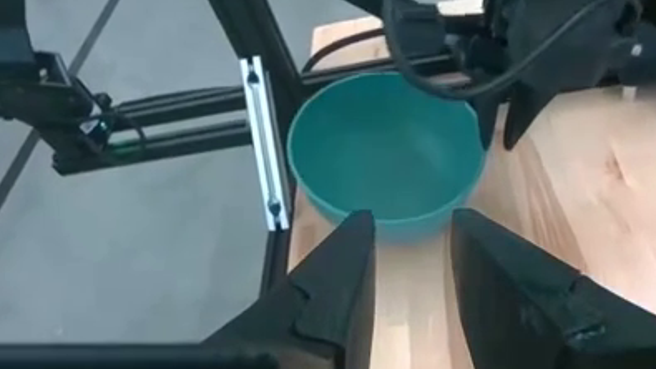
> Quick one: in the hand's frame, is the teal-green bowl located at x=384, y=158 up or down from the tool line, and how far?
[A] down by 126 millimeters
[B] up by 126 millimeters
[A]
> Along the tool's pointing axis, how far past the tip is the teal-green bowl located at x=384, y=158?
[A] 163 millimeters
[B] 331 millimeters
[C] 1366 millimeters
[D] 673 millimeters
[B]
